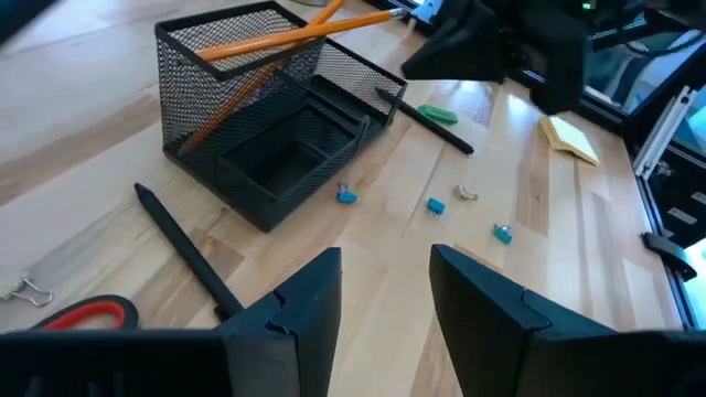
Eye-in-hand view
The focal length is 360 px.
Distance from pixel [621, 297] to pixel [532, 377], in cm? 36.0cm
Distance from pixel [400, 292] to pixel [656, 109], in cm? 58.0cm
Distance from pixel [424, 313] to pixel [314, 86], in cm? 27.5cm
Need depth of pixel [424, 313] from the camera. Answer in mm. 251mm
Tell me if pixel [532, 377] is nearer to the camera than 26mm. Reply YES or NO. NO
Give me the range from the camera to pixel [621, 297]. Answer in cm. 33.2cm
